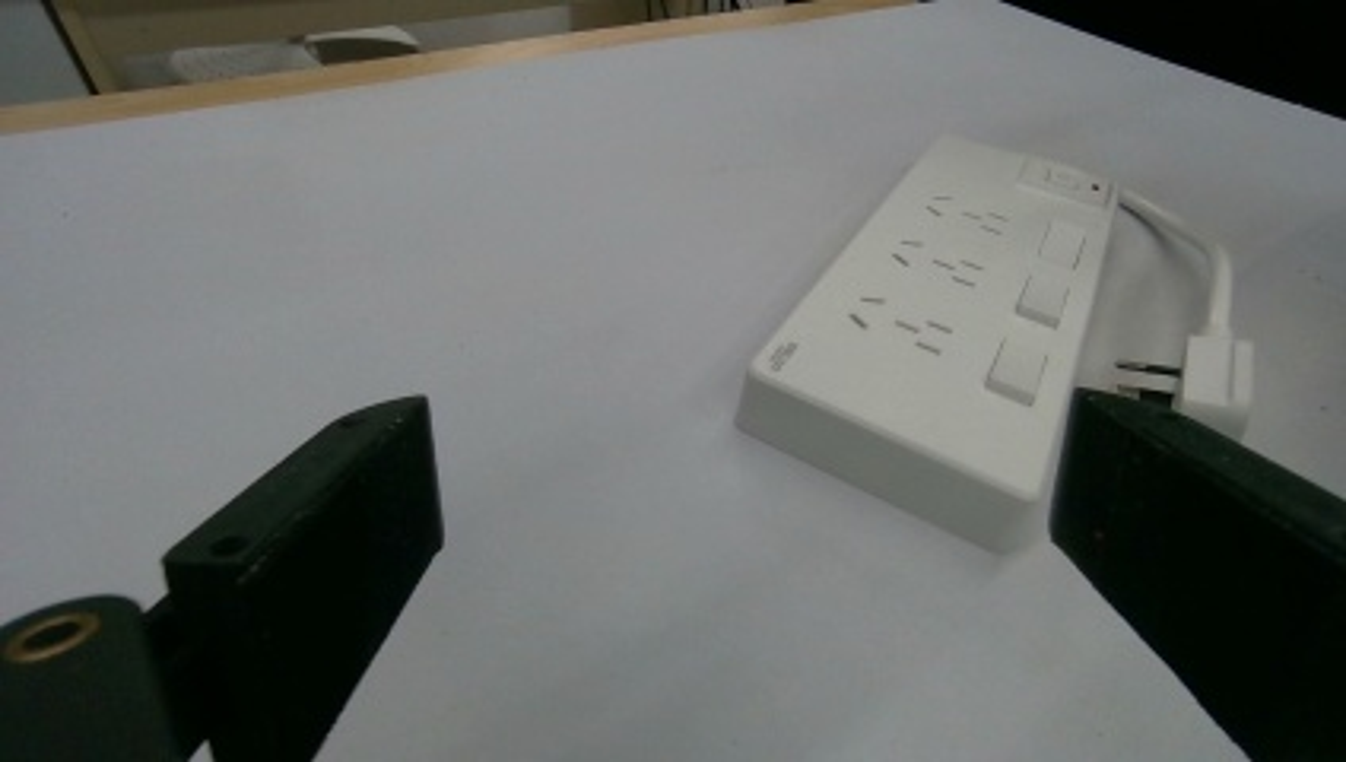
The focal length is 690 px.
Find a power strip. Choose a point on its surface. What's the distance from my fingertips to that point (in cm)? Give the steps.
Where the fingertips would meet: pixel (732, 427), depth ≈ 11.4 cm
Power strip: pixel (909, 385), depth ≈ 20.3 cm
Ahead = object depth − fingertip depth = 20.3 − 11.4 = 8.9 cm
Right of the fingertips ≈ 6.0 cm
Down from the fingertips ≈ -0.6 cm
Total distance = √(ahead² + right² + down²) = √(8.9² + 6.0² + (-0.6)²) = 10.8 cm
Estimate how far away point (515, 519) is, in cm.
18.8
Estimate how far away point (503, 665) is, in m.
0.159
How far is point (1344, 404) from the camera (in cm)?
24.6
